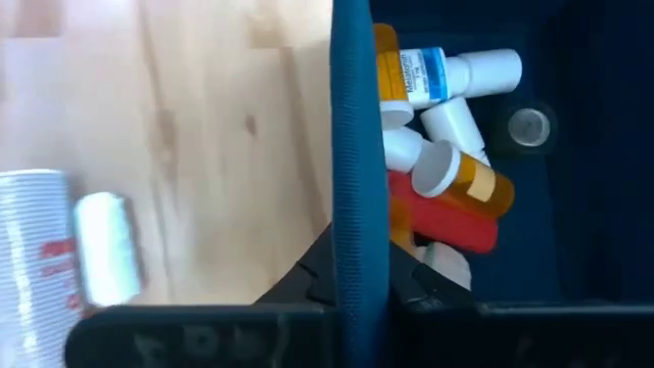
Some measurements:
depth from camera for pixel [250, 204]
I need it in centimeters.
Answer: Roughly 28.8 centimeters.
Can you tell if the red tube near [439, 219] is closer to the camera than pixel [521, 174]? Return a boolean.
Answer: True
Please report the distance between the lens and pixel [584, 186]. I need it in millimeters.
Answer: The camera is 272 millimeters from pixel [584, 186].
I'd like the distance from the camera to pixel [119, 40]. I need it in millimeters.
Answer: 272 millimeters, roughly.
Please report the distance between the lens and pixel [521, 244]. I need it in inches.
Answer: Its depth is about 11.7 inches.
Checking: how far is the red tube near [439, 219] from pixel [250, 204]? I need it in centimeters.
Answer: Somewhere around 15.5 centimeters.
